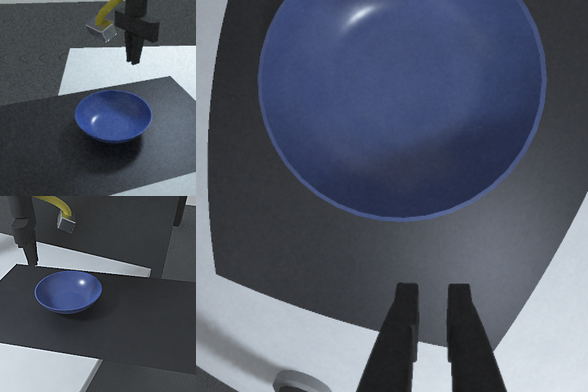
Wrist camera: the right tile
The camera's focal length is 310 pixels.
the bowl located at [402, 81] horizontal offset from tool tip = 2 cm left
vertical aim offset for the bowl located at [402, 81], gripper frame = 7 cm up
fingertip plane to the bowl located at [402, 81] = 13 cm
